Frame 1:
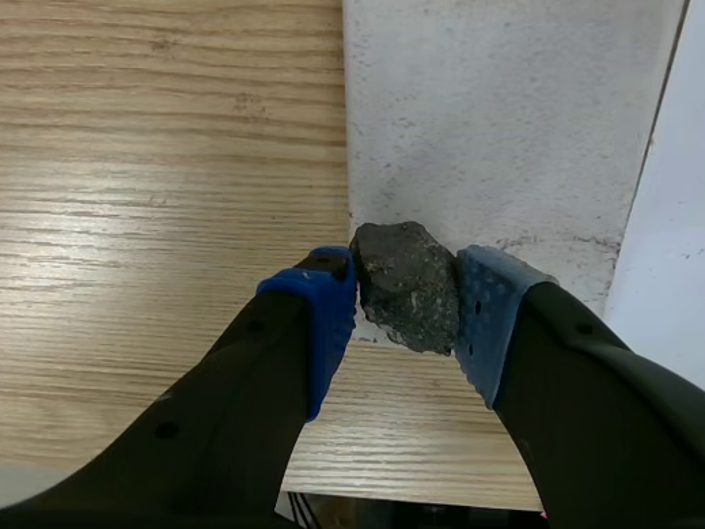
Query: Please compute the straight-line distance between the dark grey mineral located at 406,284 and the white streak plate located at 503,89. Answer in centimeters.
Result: 4.5
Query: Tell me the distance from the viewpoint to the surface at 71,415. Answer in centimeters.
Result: 17.6
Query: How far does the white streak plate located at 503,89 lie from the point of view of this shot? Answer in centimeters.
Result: 10.0
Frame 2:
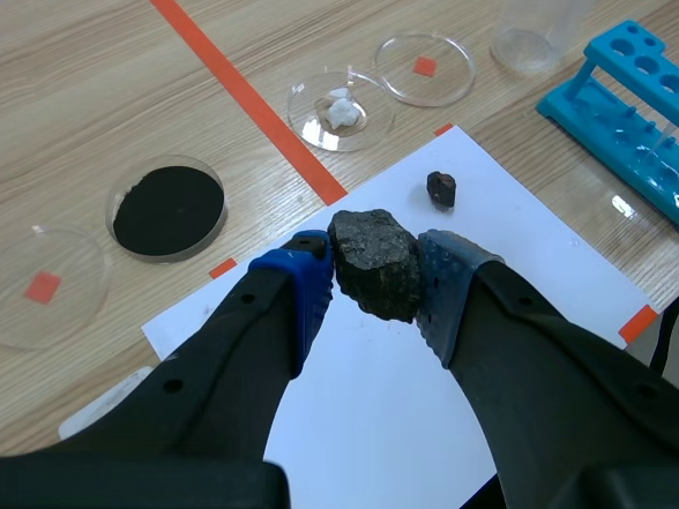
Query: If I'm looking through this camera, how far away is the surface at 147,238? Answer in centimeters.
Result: 32.1
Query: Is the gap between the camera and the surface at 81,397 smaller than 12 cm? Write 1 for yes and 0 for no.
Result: 0
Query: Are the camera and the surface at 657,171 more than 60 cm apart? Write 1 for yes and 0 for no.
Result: 0
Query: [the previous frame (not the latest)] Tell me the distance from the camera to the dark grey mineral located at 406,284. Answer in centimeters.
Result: 11.9
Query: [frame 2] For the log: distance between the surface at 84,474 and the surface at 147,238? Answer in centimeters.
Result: 29.3
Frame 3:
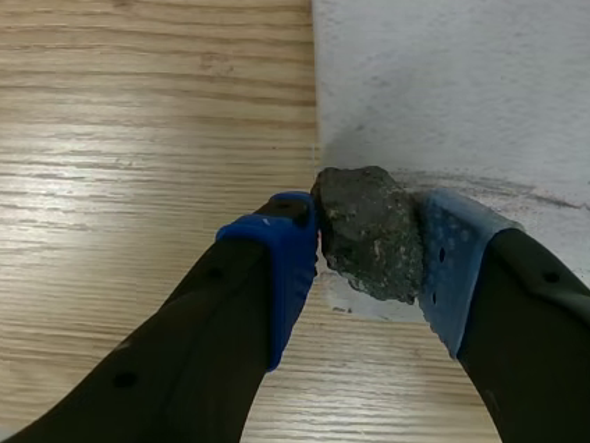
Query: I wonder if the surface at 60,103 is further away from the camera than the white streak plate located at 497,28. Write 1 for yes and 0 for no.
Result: 1
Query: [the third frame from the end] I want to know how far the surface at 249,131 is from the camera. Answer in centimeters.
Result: 12.2
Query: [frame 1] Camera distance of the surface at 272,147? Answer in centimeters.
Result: 12.3
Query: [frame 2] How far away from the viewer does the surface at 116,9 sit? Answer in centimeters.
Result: 43.3
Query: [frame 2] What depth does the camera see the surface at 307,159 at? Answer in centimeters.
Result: 36.1
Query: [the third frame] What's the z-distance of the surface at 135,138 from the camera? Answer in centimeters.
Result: 12.8
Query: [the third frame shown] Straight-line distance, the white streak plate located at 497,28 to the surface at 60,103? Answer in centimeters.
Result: 9.5
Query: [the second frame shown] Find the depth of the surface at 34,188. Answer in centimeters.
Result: 34.0
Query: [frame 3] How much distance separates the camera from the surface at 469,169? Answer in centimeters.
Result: 10.4
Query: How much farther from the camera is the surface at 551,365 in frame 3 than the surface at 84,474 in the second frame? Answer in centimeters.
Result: 3.5
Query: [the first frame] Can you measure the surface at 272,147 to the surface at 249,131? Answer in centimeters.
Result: 0.6
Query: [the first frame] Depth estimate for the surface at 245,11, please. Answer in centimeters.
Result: 11.0
